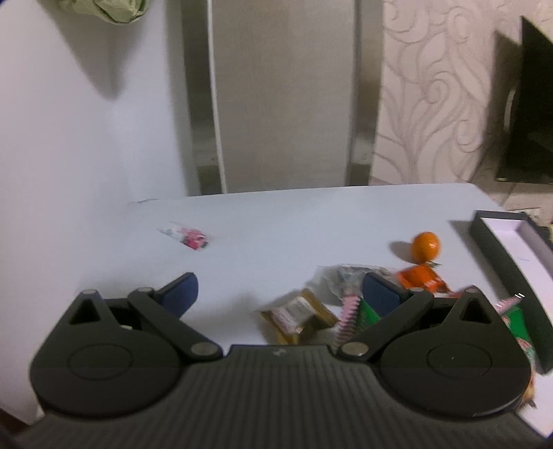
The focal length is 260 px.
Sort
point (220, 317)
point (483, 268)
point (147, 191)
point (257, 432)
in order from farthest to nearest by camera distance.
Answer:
point (147, 191) > point (483, 268) > point (220, 317) > point (257, 432)

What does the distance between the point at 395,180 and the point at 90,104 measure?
0.76m

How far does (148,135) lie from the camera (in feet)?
1.73

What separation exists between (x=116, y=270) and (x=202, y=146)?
0.30 metres

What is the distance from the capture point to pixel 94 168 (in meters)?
0.42

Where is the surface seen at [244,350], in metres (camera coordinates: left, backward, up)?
(0.010, -0.061, -0.036)

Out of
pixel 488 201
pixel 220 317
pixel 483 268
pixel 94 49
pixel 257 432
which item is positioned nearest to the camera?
pixel 257 432

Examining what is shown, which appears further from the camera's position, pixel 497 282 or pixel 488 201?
pixel 488 201

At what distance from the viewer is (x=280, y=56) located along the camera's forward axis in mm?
422

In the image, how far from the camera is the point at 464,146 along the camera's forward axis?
23.58 inches

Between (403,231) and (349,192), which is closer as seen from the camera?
(403,231)

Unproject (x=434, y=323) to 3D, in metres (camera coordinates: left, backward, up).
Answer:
(-0.058, -0.078, -0.042)

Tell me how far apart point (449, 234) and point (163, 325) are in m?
0.44

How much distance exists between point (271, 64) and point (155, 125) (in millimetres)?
296

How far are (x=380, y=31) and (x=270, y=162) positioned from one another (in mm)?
366

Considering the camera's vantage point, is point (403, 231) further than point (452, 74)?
No

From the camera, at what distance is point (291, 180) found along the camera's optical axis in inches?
22.39

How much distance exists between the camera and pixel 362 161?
0.54 meters

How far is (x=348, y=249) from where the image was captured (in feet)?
1.14

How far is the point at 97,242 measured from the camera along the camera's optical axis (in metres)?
0.35

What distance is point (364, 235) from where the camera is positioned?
1.217ft

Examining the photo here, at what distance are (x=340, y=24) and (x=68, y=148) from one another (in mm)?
553

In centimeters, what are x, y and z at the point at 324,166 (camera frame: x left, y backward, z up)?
(-9.6, -55.5, 10.4)
